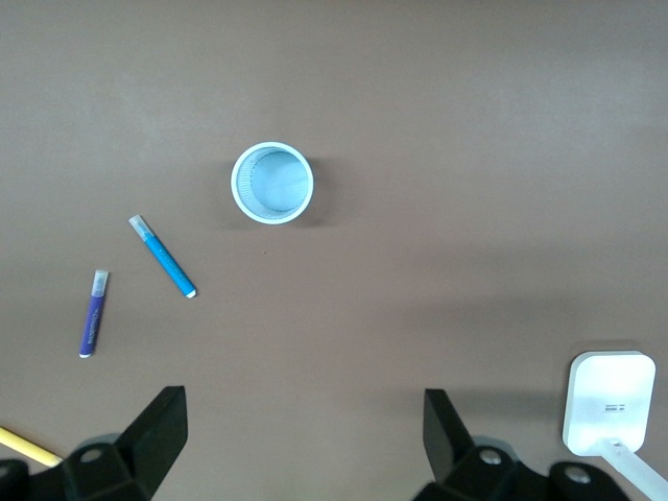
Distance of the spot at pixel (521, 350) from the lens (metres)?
0.591 metres
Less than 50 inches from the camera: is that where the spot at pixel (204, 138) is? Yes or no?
Yes
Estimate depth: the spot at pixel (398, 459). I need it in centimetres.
62.3 centimetres
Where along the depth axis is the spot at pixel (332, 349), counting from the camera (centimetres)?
58.7 centimetres
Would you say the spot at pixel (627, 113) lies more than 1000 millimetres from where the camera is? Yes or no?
No
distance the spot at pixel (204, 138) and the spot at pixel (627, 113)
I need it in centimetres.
56.0 centimetres
